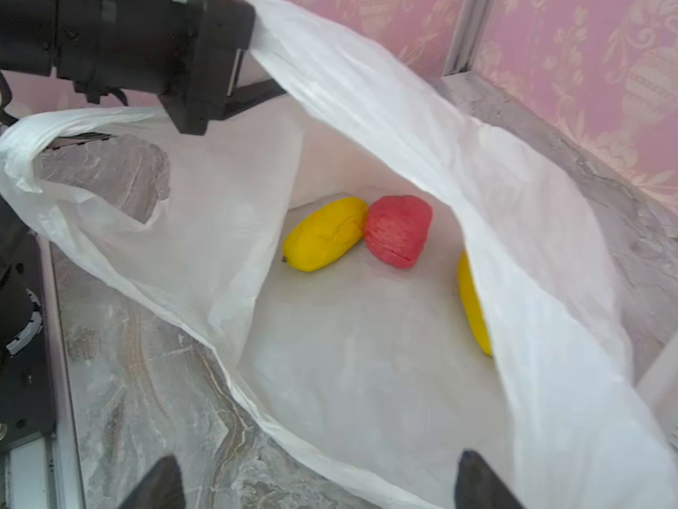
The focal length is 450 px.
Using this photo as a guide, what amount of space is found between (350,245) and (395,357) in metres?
0.12

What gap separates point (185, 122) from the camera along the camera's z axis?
0.732 feet

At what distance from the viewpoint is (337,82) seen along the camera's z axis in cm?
21.0

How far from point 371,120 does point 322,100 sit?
2.5 centimetres

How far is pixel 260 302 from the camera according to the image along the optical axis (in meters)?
0.42

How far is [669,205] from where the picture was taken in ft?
2.09

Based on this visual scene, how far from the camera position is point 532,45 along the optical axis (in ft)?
2.43

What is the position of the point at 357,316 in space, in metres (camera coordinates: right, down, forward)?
(0.017, 0.054, 0.431)

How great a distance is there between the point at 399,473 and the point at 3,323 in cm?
31.8

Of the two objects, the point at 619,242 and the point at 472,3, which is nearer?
the point at 619,242

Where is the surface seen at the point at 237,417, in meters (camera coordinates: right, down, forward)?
(-0.081, 0.118, 0.354)

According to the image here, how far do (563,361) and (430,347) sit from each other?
0.860 feet

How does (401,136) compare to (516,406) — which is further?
(401,136)

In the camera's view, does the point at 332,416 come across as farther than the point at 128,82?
Yes

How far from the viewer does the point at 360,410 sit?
0.37m

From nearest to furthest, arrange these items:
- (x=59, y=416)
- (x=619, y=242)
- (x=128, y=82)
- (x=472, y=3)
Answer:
(x=128, y=82)
(x=59, y=416)
(x=619, y=242)
(x=472, y=3)

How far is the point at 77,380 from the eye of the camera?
0.35 m

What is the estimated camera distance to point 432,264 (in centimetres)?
48.9

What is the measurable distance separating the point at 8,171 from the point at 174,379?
0.22m

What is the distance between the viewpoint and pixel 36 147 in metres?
0.19

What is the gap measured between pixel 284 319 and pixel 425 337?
0.13m

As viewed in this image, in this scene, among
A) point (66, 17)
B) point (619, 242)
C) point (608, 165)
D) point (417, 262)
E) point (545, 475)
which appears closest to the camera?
point (545, 475)

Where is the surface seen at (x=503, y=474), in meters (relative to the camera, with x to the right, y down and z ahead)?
(0.124, 0.155, 0.357)
